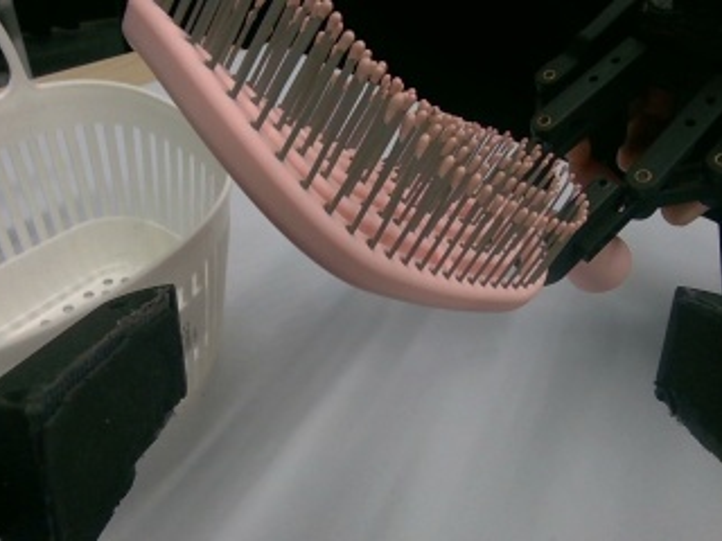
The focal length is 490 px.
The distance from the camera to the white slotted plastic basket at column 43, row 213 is 0.227 m.
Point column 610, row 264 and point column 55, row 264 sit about 0.258 m from each other.
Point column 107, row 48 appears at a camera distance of 1.969 m.
